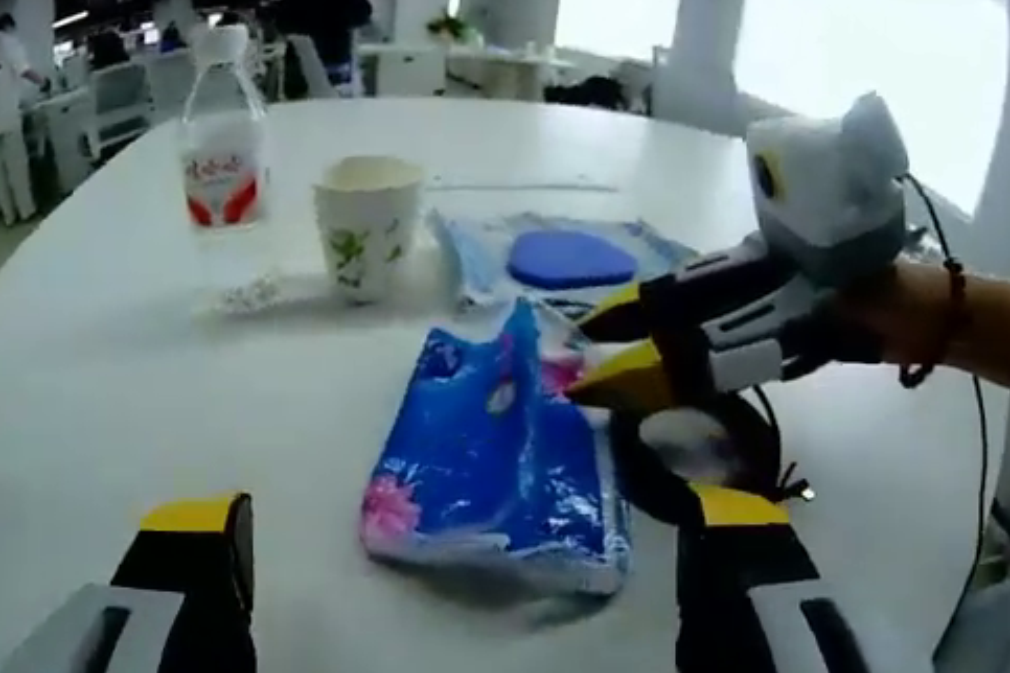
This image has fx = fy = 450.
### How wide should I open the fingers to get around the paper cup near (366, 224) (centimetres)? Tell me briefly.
Approximately 5.8 cm.

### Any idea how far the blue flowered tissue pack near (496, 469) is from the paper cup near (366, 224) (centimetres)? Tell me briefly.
~15.1 cm

